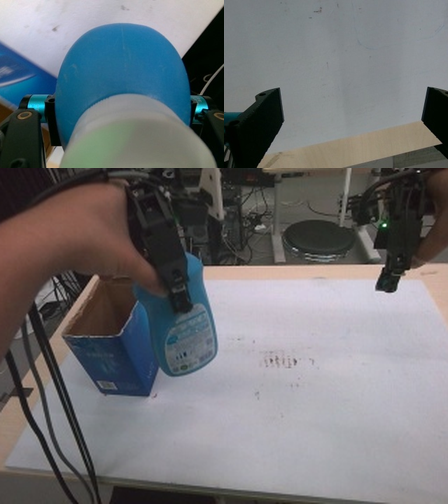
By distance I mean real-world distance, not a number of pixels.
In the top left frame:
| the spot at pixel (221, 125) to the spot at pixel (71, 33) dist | 0.295 m |
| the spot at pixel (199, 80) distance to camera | 0.466 m |
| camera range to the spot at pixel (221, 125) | 0.082 m |
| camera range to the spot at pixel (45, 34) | 0.307 m |
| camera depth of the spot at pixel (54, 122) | 0.099 m |
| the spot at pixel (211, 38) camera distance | 0.415 m |
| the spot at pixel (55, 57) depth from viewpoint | 0.321 m |
